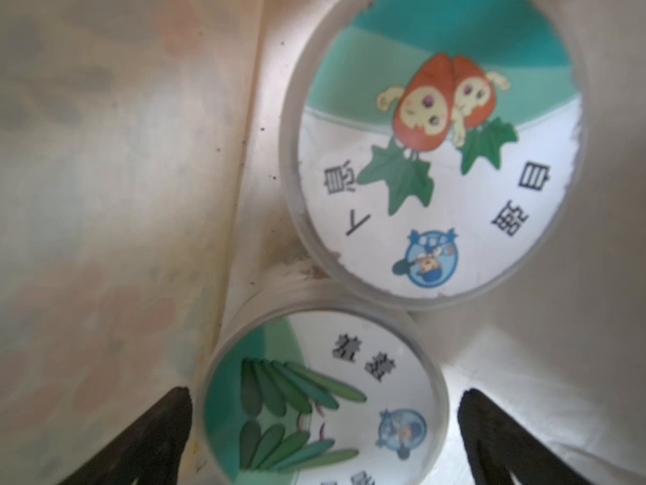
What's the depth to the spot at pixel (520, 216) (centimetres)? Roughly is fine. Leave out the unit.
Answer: 7
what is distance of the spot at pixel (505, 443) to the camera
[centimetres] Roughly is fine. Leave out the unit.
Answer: 7
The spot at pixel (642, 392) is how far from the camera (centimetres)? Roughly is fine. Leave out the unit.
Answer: 10
